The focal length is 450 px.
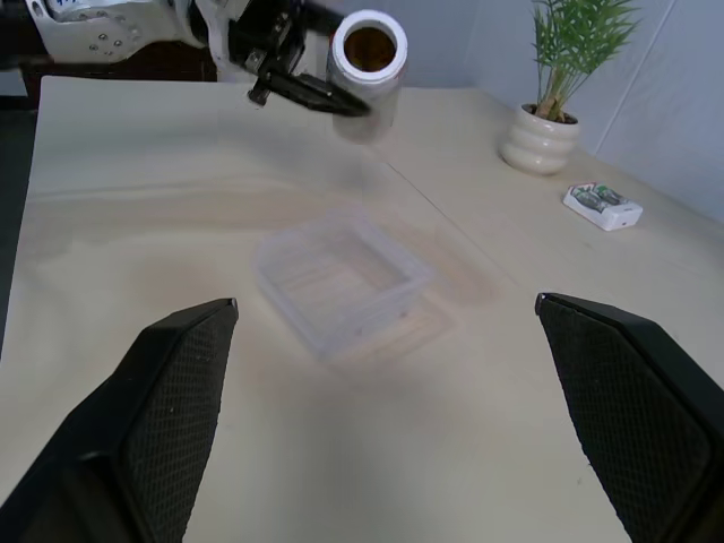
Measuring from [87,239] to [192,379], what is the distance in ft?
1.204

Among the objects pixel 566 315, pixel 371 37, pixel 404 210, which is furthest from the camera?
pixel 404 210

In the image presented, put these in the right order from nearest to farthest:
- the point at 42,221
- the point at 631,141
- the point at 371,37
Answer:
1. the point at 371,37
2. the point at 42,221
3. the point at 631,141

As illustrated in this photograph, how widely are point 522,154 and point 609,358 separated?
0.626 metres

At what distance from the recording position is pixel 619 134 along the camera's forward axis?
0.694 m

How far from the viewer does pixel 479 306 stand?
1.287 feet

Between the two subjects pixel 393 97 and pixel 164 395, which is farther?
pixel 393 97

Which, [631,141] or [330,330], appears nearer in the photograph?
[330,330]

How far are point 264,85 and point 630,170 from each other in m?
0.613

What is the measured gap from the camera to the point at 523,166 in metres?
0.651

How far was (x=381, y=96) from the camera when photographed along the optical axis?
1.058ft

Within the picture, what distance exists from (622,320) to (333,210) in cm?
41.3

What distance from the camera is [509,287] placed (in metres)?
0.421

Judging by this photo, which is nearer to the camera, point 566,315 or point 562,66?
point 566,315

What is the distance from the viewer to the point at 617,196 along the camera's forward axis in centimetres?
57.3

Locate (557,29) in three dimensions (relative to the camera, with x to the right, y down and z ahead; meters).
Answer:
(0.273, -0.326, 0.600)

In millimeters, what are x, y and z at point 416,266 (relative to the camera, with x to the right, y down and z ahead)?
(57, -3, 418)

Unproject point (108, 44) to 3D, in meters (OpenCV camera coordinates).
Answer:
(-0.184, -0.167, 0.328)

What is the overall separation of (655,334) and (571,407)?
0.082 ft

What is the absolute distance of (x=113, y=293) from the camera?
33.6 centimetres

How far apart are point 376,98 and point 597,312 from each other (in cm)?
27.6

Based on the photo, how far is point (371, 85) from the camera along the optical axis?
30.8cm

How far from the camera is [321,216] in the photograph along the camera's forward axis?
465mm
